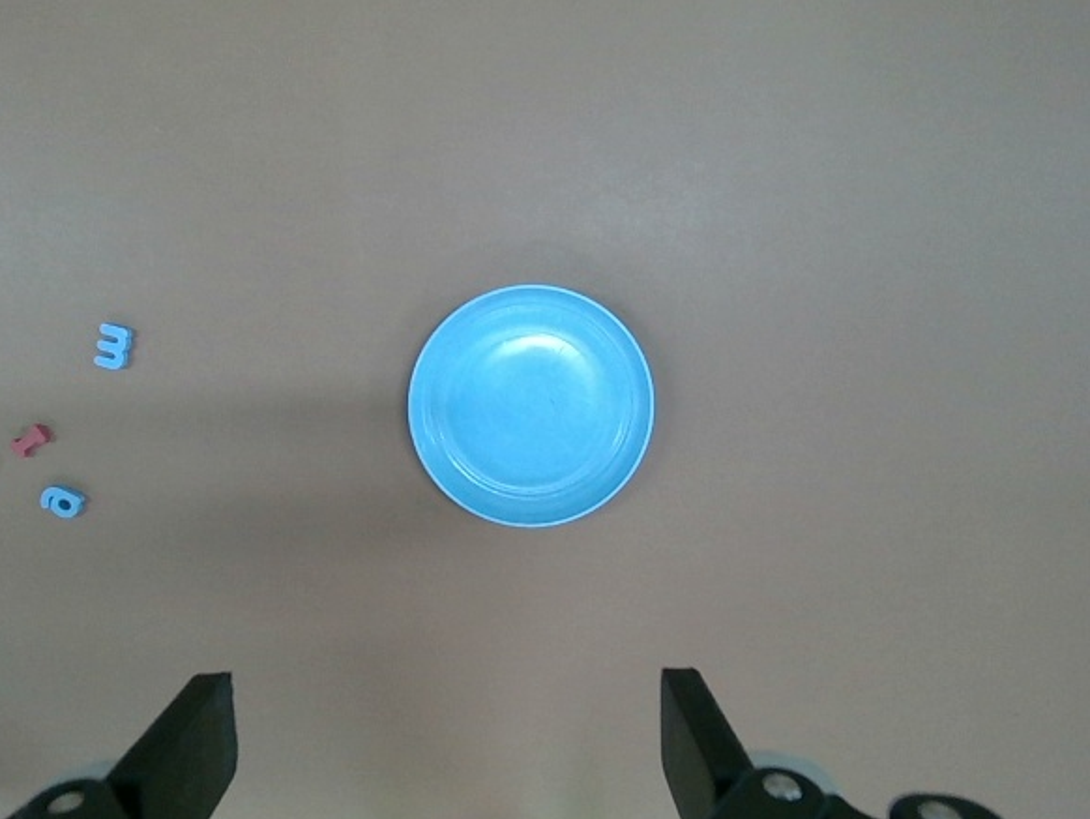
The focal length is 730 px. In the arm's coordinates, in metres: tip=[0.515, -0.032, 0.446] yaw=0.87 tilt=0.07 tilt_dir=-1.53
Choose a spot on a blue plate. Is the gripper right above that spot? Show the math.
Blue plate: at (530, 396)
Where the gripper would land: (503, 403)
Gap right in the picture ≈ 0.022 m
Gap up in the picture ≈ 0.006 m
Picture right, in the arm's axes = (cos(yaw), sin(yaw)) = (cos(0.87), sin(0.87)) = (0.645, 0.764)
Picture up, in the arm's axes = (-sin(yaw), cos(yaw)) = (-0.764, 0.645)
Move = gap right · picture right + gap up · picture up = 0.022 · (0.645, 0.764) + 0.006 · (-0.764, 0.645) = (0.010, 0.021) m
Goal = tip + move = (0.515, -0.032) + (0.010, 0.021) = (0.525, -0.011) m
Distance to move = √(0.010² + 0.021²) = 0.023 m
Lined up (within 0.02 m)? 0.023 ≥ 0.02, so no
